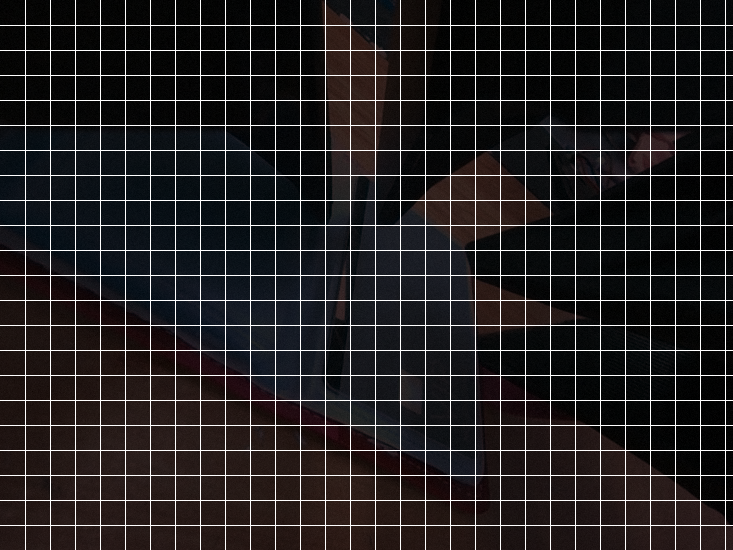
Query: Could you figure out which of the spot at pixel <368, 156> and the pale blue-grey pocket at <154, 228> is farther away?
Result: The spot at pixel <368, 156>
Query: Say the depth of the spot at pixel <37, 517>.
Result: 2.8 inches
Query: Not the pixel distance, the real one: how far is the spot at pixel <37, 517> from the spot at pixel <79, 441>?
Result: 0.5 inches
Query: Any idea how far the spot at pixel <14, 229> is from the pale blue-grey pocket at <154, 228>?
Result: 0.9 inches
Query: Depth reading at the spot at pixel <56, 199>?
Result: 3.3 inches
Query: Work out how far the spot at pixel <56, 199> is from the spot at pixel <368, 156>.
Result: 5.1 inches
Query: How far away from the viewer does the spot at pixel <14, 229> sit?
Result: 3.1 inches
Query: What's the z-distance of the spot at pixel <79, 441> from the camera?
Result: 3.1 inches
